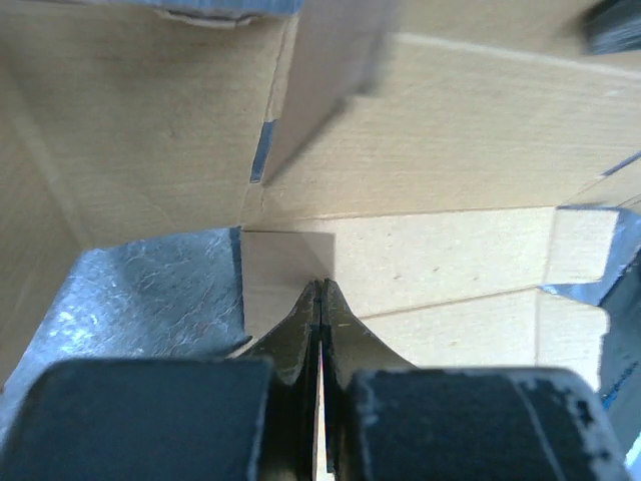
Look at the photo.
Looking at this photo, what's the depth of the pale inner panel at (451, 261)?
(A) 475 mm (B) 199 mm (C) 307 mm
Answer: (B)
Tell me the distance from the viewpoint to pixel (514, 119).
(A) 128 mm (B) 84 mm
Answer: (A)
Can you tell if pixel (72, 55) is more than 30 mm away from the camera?
(A) No (B) Yes
Answer: (B)
